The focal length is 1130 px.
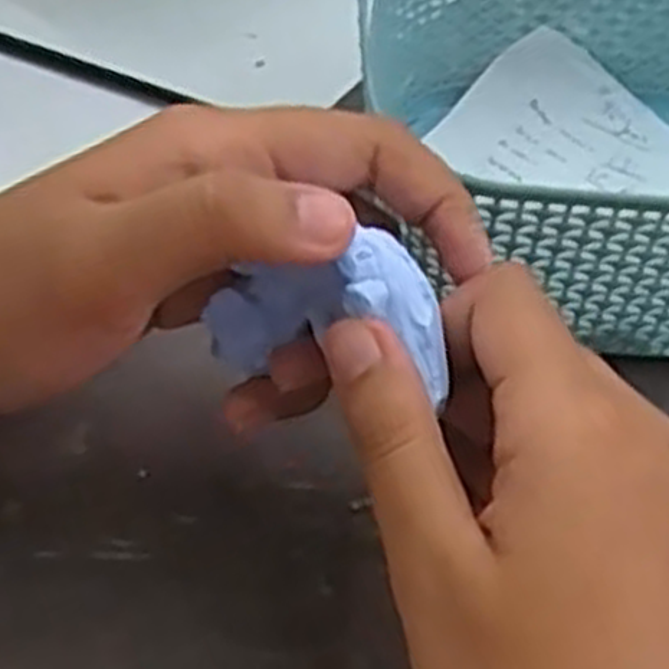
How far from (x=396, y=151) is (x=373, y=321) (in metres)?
0.04

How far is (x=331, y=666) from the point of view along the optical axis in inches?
11.11

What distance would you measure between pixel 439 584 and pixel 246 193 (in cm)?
8.0

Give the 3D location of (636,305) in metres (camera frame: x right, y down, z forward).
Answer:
(0.080, -0.008, 0.293)

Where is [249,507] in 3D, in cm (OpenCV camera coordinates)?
(-2.2, 4.6, 30.5)

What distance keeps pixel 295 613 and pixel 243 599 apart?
0.54 inches

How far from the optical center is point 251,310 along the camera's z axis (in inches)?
10.27

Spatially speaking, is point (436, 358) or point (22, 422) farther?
point (22, 422)

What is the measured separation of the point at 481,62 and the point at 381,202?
0.13 meters

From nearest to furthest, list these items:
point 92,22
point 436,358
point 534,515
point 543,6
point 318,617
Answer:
point 534,515
point 436,358
point 318,617
point 543,6
point 92,22

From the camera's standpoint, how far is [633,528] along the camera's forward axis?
0.648ft

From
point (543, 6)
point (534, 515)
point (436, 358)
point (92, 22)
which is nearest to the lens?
point (534, 515)

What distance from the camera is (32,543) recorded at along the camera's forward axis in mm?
298

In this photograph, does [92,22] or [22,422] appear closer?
[22,422]

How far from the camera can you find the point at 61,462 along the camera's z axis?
1.013 ft

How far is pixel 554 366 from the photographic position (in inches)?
8.34

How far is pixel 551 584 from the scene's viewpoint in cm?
19.5

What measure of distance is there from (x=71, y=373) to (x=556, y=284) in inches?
4.86

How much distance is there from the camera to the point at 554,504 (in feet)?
0.65

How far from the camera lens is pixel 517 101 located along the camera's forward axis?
1.205ft

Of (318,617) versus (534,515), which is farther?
(318,617)

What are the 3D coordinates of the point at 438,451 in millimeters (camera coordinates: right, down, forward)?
(20, 22, 217)

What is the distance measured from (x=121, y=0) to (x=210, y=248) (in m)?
0.26
